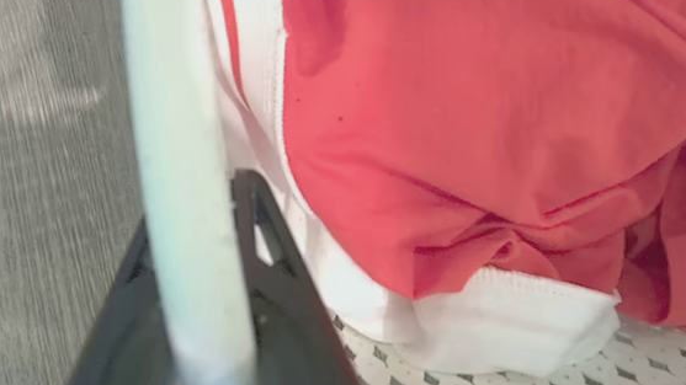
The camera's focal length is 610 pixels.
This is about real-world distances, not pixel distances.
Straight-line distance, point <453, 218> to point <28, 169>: 240 mm.
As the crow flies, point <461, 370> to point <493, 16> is 118 mm.
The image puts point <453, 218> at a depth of 201 mm.
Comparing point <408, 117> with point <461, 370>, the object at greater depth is point <461, 370>.
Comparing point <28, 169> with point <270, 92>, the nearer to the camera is point <270, 92>.
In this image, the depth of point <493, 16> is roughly 177 mm.
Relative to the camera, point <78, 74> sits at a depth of 316 mm.
